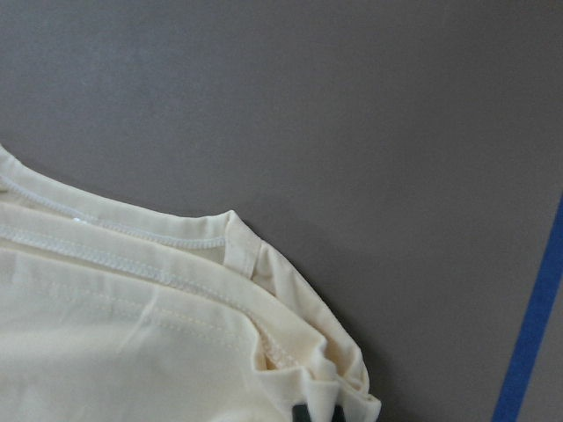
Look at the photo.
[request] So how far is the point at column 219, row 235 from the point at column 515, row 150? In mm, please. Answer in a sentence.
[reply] The direct distance between the point at column 219, row 235 and the point at column 515, row 150 works out to 149 mm.
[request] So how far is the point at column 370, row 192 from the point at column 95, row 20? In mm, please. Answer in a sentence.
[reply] The direct distance between the point at column 370, row 192 and the point at column 95, row 20 works out to 184 mm.
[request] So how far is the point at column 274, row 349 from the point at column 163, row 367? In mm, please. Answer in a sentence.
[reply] The direct distance between the point at column 274, row 349 and the point at column 163, row 367 works out to 60 mm.
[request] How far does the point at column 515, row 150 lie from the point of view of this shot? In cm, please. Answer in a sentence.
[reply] In camera coordinates, the point at column 515, row 150 has a depth of 19.2 cm.
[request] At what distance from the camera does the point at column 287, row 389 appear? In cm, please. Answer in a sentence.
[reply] Looking through the camera, the point at column 287, row 389 is about 17.2 cm away.
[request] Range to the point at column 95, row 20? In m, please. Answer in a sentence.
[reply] The range from the camera to the point at column 95, row 20 is 0.233 m.
